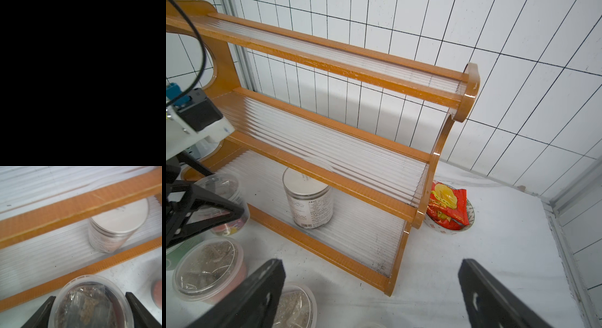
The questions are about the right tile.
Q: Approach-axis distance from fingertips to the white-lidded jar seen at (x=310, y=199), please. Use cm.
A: It's 18.8 cm.
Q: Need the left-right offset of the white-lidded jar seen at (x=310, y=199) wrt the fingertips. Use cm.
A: Just about 10.6 cm to the left.
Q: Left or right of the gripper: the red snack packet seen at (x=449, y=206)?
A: Right!
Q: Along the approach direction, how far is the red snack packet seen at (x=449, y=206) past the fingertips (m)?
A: 0.251 m more.
